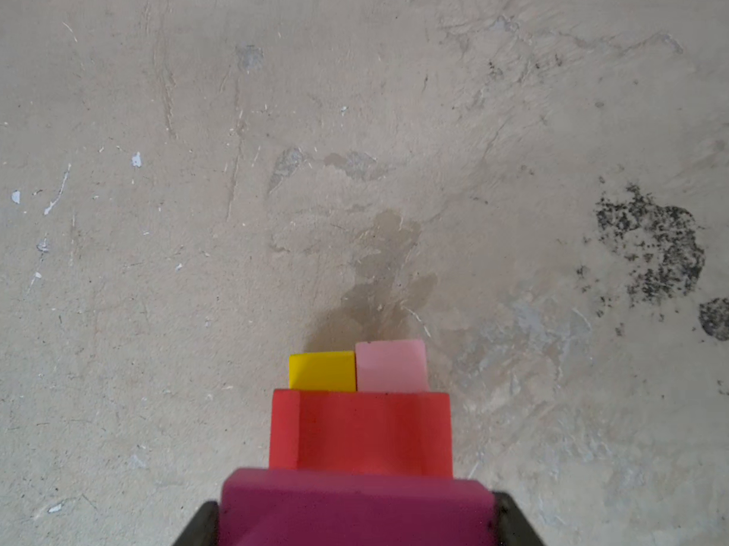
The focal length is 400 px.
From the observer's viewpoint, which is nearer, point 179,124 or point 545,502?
point 545,502

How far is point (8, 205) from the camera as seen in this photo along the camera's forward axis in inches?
8.62

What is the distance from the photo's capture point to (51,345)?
0.651 ft

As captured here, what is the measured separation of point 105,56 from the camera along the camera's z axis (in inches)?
9.55

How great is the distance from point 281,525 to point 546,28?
0.27 m

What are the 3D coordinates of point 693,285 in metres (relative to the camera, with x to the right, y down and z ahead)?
(0.158, 0.006, 0.202)

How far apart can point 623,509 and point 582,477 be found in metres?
0.02

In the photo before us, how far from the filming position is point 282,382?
0.632ft

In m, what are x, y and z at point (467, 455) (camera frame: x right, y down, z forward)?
(0.047, 0.079, 0.183)

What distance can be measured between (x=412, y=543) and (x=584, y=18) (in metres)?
0.27

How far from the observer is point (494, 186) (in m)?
0.22

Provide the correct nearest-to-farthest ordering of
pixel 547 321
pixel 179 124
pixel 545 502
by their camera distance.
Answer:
1. pixel 545 502
2. pixel 547 321
3. pixel 179 124

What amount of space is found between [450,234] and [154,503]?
19.0 centimetres

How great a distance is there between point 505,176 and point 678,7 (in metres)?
0.14

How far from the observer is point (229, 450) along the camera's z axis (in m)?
0.18

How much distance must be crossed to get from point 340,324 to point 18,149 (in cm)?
21.3

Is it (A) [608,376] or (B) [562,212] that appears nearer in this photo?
(A) [608,376]

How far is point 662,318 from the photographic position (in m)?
0.20

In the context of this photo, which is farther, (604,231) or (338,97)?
(338,97)

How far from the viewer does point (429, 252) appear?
0.21m

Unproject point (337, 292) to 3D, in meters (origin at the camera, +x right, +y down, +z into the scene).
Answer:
(-0.014, 0.010, 0.204)

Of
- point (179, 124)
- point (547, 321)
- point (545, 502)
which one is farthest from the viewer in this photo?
point (179, 124)

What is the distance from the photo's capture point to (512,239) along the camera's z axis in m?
0.21
